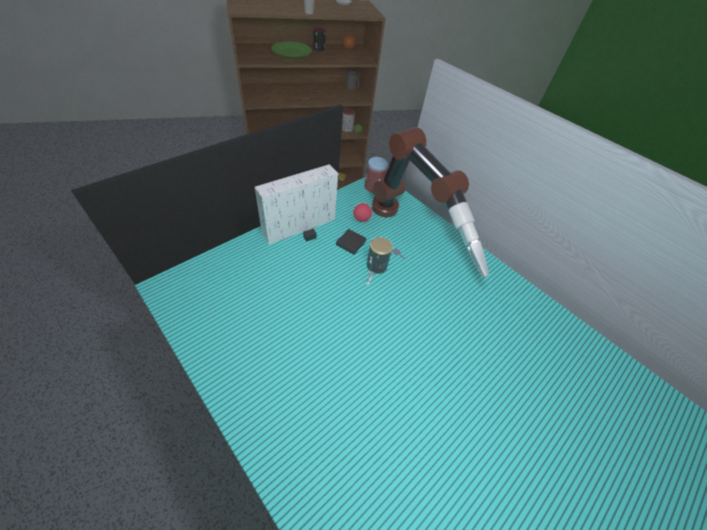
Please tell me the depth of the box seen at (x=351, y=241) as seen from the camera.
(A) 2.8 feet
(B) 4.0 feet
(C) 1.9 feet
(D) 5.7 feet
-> (B) 4.0 feet
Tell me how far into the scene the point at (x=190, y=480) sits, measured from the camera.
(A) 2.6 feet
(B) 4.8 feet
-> (B) 4.8 feet
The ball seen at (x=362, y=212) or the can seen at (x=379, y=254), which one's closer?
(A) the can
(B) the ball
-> (A) the can
